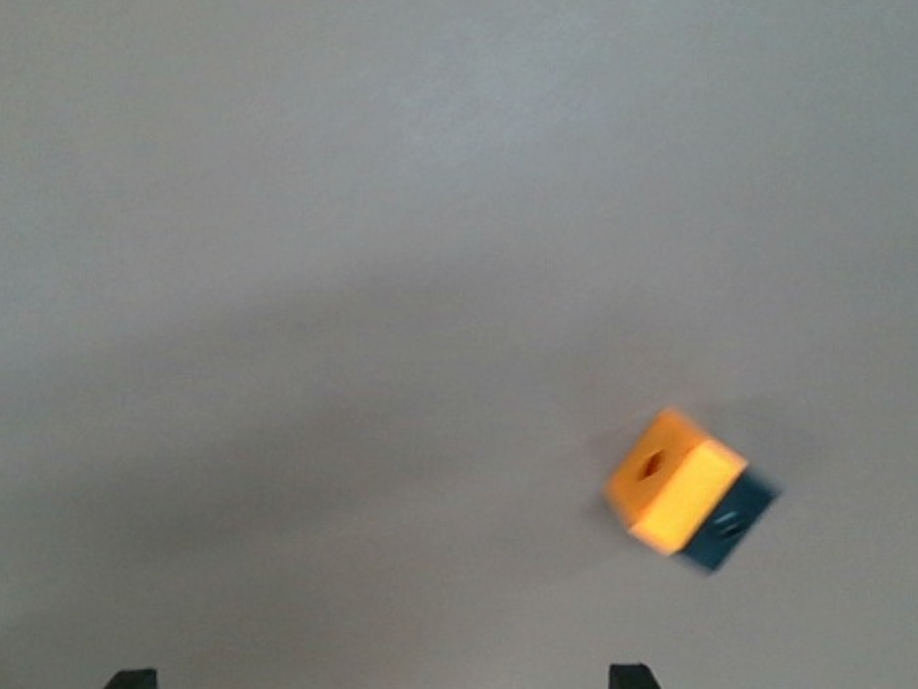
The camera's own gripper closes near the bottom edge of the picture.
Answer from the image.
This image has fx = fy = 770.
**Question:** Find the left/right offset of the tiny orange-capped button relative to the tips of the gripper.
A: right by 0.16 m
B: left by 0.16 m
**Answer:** A: right by 0.16 m

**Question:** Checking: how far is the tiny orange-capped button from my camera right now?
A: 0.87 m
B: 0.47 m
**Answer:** B: 0.47 m

